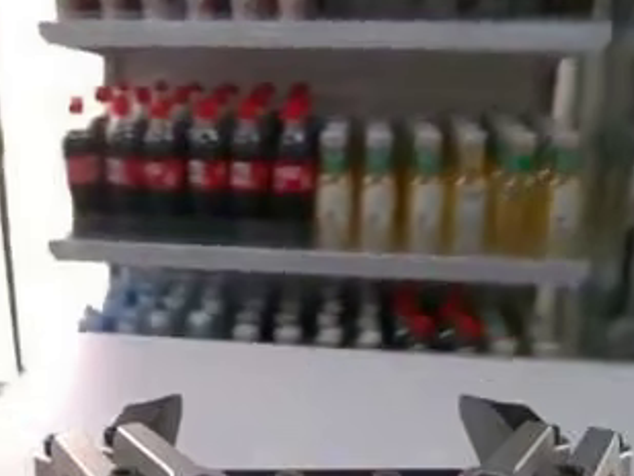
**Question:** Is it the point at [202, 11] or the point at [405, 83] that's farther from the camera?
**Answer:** point at [405, 83]

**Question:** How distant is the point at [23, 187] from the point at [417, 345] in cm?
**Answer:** 119.5

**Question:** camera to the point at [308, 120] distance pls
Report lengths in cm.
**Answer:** 113.0

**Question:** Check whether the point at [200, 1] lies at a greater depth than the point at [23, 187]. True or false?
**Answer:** false

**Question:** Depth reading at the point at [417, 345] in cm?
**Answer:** 115.2

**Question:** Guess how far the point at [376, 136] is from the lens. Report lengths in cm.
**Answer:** 109.8

